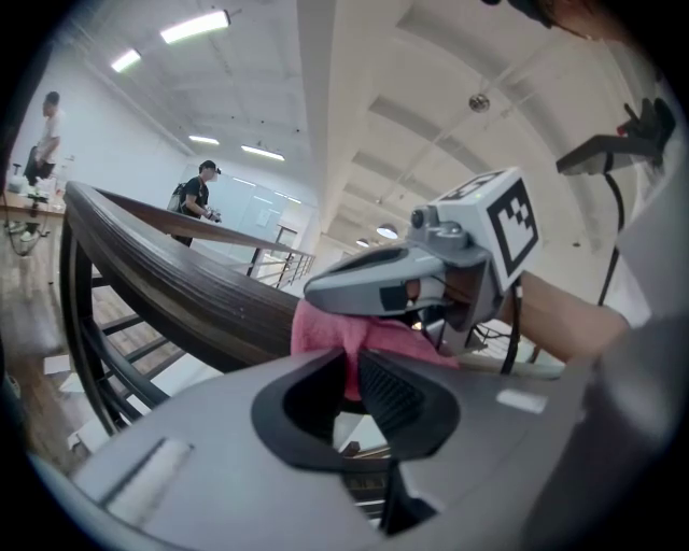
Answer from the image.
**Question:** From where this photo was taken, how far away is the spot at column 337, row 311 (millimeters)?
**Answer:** The camera is 117 millimeters from the spot at column 337, row 311.

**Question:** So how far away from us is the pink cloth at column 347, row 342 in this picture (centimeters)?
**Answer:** The camera is 11.6 centimeters from the pink cloth at column 347, row 342.

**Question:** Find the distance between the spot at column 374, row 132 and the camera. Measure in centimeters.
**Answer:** The depth is 259.4 centimeters.

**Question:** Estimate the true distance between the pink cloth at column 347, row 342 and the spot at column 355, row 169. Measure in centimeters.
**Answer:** Approximately 453.7 centimeters.

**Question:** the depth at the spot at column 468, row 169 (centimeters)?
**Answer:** Close to 239.3 centimeters.

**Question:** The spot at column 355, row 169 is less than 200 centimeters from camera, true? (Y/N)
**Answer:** N

